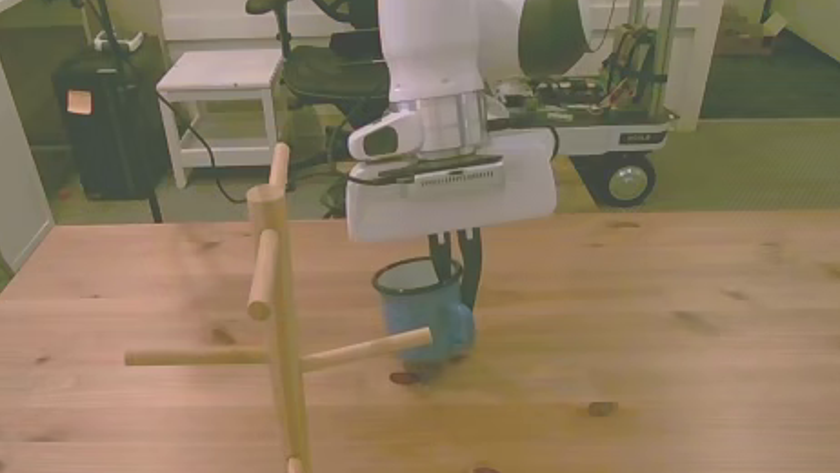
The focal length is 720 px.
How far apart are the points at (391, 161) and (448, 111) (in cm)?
6.7
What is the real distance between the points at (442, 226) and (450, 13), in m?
0.19
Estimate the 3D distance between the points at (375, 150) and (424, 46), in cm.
9.8
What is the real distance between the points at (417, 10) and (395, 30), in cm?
2.6
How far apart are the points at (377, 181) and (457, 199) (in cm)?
7.7
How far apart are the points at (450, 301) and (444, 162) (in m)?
0.14
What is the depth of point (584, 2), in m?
0.65
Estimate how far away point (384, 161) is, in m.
0.65
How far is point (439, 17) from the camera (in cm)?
60.3
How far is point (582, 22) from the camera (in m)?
0.65
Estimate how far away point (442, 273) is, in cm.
69.8
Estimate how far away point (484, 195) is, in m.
0.67
